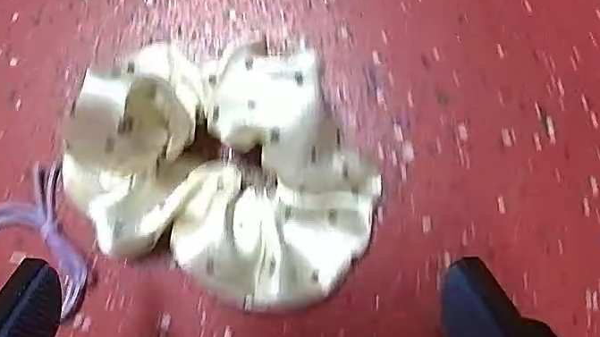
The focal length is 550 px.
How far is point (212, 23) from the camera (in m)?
0.192
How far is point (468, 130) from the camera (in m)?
0.177
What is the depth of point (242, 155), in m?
0.165
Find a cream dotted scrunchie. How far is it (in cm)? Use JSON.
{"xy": [275, 238], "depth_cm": 15.5}
